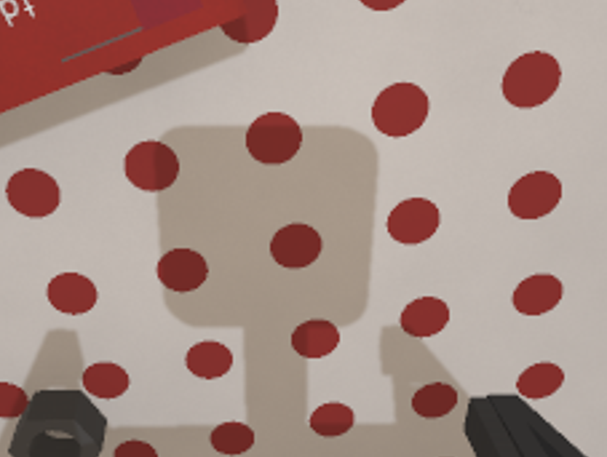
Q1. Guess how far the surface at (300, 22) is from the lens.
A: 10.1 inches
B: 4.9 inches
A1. B

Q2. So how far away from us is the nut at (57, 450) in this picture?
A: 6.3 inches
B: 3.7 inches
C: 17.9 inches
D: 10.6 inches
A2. A

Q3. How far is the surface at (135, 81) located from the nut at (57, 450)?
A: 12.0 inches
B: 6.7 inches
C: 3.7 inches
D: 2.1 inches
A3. C

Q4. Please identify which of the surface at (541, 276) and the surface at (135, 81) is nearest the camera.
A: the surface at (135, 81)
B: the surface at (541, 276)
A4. A

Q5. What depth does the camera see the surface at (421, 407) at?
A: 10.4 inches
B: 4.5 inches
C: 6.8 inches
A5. C

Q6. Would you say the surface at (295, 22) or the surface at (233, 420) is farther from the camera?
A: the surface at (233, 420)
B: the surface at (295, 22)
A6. A

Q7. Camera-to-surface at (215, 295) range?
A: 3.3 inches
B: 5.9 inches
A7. B

